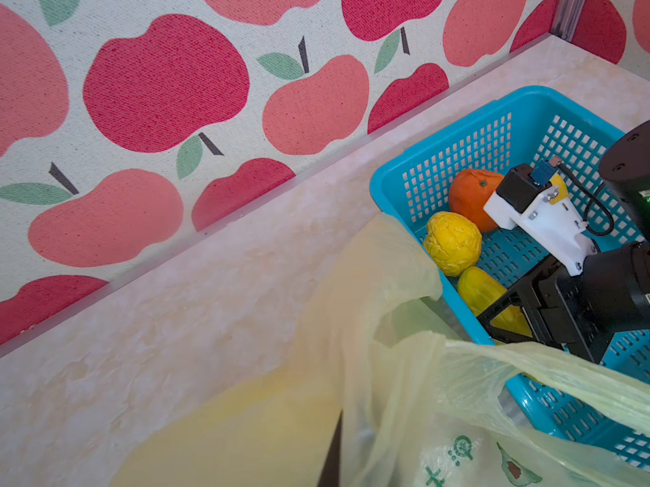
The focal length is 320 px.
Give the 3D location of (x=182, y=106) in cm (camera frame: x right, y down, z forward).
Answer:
(-18.0, -16.6, 43.3)

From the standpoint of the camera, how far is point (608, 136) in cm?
31.4

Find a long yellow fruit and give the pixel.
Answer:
(486, 294)

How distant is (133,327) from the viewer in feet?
1.590

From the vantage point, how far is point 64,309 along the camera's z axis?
554mm

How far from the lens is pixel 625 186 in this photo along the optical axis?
160 mm

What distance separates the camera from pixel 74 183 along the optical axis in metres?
0.443

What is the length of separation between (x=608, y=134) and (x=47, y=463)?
71.9cm

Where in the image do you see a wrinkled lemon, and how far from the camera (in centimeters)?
[453,243], 34.5 centimeters

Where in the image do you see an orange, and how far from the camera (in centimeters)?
(470, 194), 37.1 centimeters

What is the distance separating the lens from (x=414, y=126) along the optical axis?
539 mm

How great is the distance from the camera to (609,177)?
17.0 centimetres

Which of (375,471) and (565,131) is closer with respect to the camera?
(375,471)

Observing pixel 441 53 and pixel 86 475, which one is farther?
pixel 441 53

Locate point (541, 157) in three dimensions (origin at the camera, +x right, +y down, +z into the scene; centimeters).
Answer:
(29.1, -10.8, 40.0)

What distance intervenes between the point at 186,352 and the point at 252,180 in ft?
0.847

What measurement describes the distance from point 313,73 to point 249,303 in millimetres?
322

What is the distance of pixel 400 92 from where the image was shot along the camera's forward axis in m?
0.557

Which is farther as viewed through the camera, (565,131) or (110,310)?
(110,310)

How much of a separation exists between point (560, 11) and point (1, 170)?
2.990 ft
